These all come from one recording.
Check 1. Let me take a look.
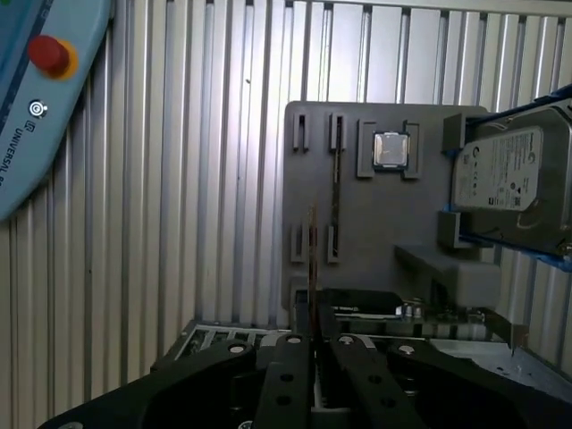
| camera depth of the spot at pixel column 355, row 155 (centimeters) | 35.4 |
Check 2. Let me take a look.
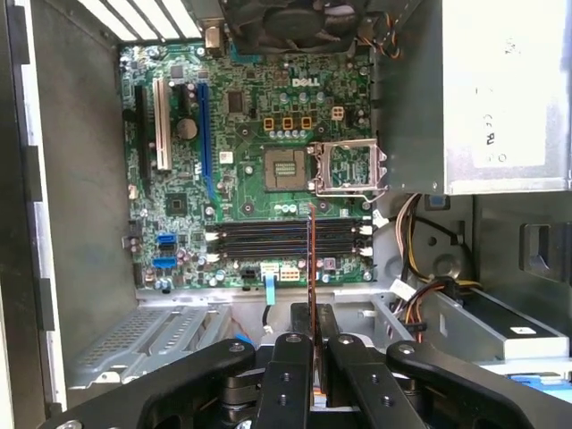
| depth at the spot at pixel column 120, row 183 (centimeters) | 33.9 |
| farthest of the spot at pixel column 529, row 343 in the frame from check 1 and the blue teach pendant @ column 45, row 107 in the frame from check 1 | spot at pixel column 529, row 343 in the frame from check 1 |
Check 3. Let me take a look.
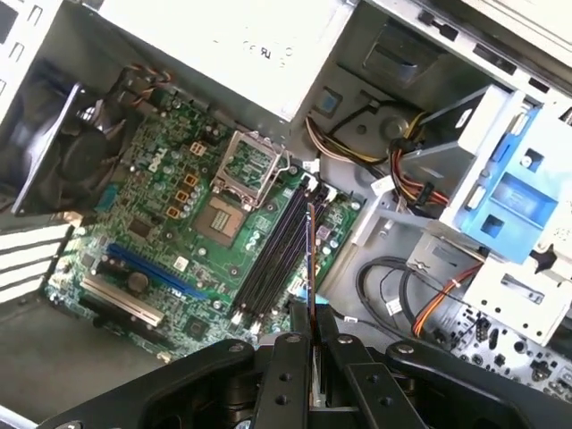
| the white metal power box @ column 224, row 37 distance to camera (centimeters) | 20.3 |
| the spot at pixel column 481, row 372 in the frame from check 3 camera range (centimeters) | 9.4 |
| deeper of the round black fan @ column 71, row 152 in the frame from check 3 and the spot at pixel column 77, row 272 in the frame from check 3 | spot at pixel column 77, row 272 in the frame from check 3 |
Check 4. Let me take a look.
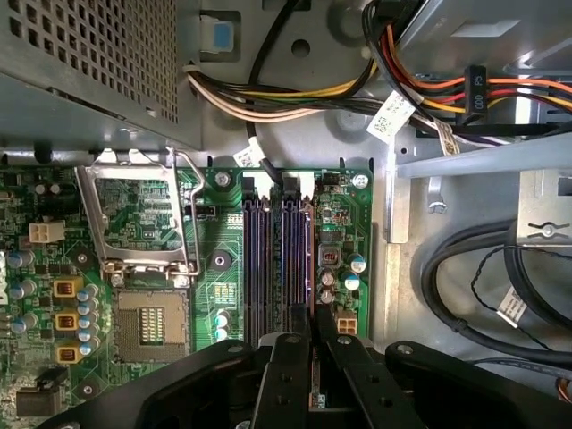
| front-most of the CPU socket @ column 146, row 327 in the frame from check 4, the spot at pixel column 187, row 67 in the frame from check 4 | spot at pixel column 187, row 67 in the frame from check 4 |
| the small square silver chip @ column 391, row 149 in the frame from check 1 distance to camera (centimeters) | 34.5 |
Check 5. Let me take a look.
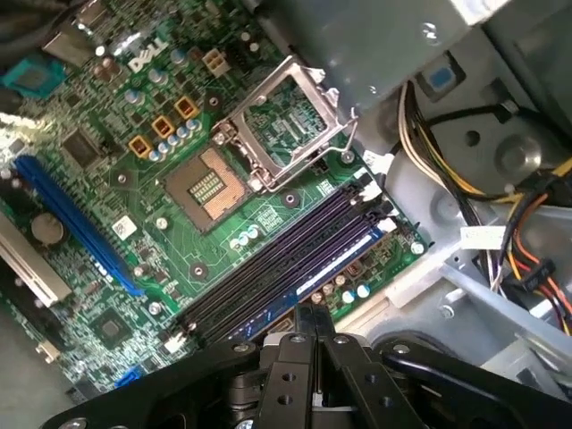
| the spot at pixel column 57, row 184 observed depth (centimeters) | 21.9 |
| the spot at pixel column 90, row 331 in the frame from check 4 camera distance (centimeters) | 18.8 |
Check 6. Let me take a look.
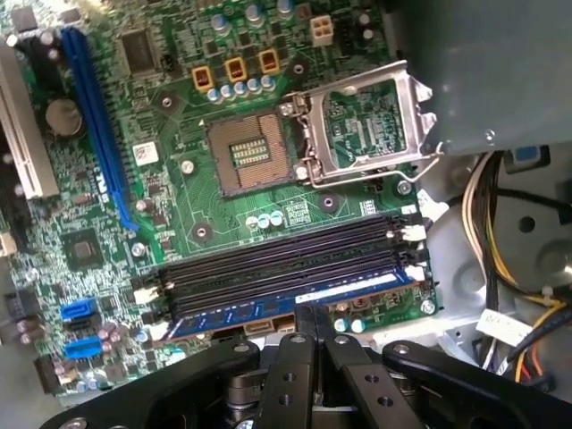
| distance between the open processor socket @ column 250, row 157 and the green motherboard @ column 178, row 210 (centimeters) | 5.1 |
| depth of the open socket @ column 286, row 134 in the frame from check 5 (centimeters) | 21.4 |
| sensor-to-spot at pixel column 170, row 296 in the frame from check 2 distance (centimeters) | 37.0 |
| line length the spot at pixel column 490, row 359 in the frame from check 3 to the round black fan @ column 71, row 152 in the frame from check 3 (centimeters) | 36.9 |
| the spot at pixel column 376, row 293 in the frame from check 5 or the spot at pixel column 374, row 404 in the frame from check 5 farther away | spot at pixel column 376, row 293 in the frame from check 5 |
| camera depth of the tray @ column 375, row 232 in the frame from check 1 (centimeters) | 36.4 |
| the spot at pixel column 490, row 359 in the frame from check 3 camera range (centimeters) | 30.3 |
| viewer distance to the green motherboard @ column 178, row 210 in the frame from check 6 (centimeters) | 20.2 |
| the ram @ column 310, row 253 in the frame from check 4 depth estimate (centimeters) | 17.9 |
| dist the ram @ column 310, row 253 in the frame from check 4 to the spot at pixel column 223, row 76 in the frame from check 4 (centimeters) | 10.5 |
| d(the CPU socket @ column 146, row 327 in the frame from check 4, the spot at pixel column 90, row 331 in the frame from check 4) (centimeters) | 3.0 |
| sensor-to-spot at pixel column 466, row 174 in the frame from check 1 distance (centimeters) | 33.0 |
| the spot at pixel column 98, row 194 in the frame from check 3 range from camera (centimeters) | 29.8 |
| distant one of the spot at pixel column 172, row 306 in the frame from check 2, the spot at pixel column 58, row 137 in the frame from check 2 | spot at pixel column 172, row 306 in the frame from check 2 |
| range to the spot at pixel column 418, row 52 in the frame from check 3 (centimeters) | 20.5 |
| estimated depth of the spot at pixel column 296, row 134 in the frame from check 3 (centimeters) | 35.6 |
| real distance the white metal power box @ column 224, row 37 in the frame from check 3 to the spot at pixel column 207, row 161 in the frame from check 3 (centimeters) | 16.0 |
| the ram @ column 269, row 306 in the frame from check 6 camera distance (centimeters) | 19.1 |
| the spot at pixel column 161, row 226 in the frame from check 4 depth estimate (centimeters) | 18.7 |
